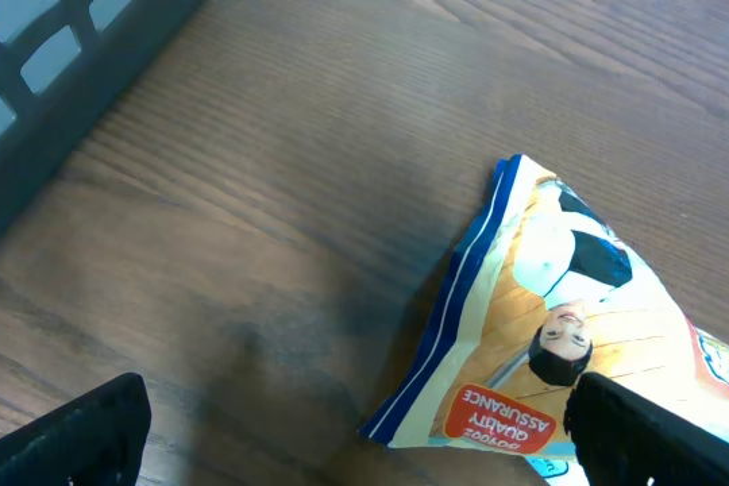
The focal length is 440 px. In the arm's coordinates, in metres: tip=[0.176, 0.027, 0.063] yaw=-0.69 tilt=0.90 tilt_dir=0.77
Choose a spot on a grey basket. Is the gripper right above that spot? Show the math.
Grey basket: pixel (14, 81)
Spot straight below the gripper: (326, 419)
Offset right in the picture ≈ -0.114 m
Offset up in the picture ≈ 0.104 m
Picture right, in the arm's axes = (cos(yaw), sin(yaw)) = (cos(-0.69), sin(-0.69)) = (0.771, -0.637)
Picture up, in the arm's axes = (-sin(yaw), cos(yaw)) = (0.637, 0.771)
Move = offset right × picture right + offset up × picture up = -0.114 × (0.771, -0.637) + 0.104 × (0.637, 0.771) = (-0.022, 0.153) m
New position = tip + move = (0.176, 0.027) + (-0.022, 0.153) = (0.154, 0.180) m
Length of the move = √((-0.022)² + 0.153²) = 0.155 m
Lined up (within 0.02 m)? 0.155 ≥ 0.02, so no
